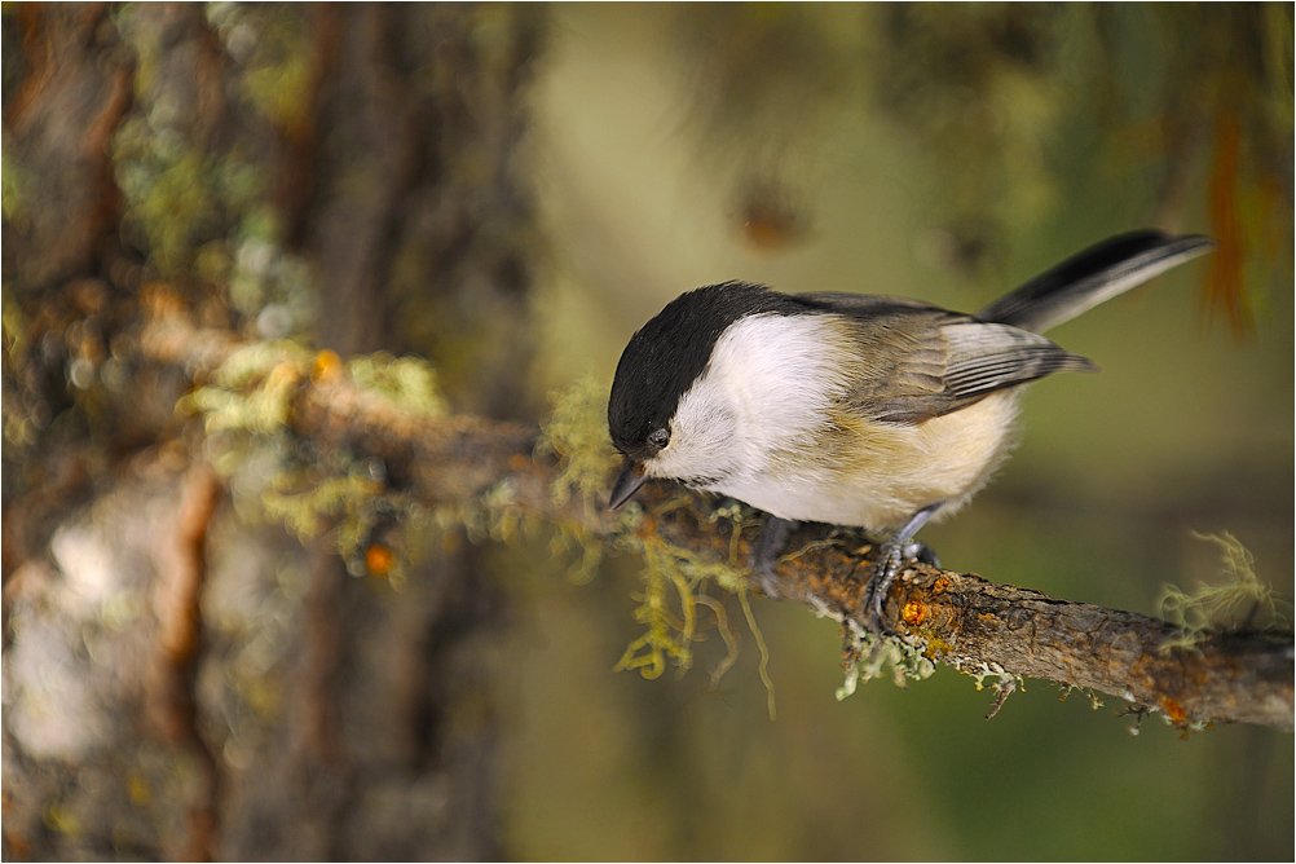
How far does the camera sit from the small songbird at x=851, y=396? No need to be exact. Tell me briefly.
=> Depth: 0.16 m.
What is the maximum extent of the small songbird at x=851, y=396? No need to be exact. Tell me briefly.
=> Estimated 0.11 m.
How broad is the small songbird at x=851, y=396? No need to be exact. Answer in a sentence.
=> My estimate is 0.06 m.
